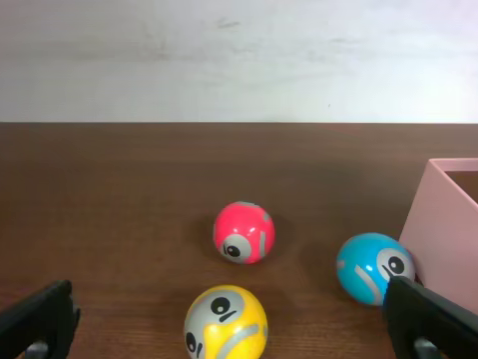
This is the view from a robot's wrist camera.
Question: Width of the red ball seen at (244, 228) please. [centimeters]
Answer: The estimated width of the red ball seen at (244, 228) is 5.5 cm.

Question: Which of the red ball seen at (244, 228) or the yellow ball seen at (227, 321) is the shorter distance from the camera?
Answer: Comparing the red ball seen at (244, 228) with the yellow ball seen at (227, 321), the nearer to the camera is the yellow ball.

